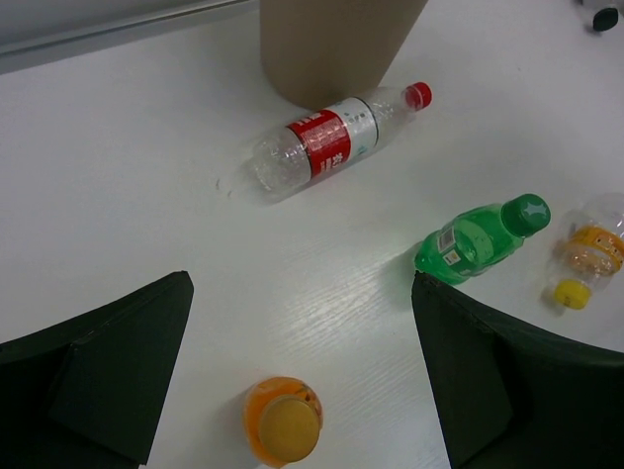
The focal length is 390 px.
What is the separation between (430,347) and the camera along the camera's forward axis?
0.415 feet

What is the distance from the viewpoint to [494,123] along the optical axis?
51.9 centimetres

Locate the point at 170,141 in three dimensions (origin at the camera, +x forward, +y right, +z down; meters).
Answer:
(0.429, -0.157, -0.102)

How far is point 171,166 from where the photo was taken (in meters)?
0.420

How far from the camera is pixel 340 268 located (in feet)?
1.350

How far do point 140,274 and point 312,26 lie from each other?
0.286 metres

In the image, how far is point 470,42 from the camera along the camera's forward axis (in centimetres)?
56.5

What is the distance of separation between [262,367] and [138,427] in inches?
10.47

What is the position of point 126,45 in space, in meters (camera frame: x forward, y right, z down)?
(0.464, -0.224, -0.228)

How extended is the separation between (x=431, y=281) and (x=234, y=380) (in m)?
0.280

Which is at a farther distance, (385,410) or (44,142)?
(44,142)

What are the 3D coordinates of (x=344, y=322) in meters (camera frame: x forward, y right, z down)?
(0.393, 0.033, 0.089)

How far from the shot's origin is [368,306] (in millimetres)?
403

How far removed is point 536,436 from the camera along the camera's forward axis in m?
0.067

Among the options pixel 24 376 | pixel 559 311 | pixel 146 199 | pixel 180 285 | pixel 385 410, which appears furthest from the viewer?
pixel 559 311

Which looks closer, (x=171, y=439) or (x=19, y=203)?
(x=171, y=439)

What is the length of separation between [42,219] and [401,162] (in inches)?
15.45

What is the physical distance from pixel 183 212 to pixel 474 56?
46.3 centimetres

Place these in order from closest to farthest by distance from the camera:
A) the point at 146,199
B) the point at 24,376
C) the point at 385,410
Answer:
the point at 24,376, the point at 385,410, the point at 146,199

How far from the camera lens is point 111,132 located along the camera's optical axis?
421mm

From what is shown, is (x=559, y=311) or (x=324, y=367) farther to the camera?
(x=559, y=311)

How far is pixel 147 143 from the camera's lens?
424 millimetres

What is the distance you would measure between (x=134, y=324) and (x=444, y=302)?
8.8 centimetres
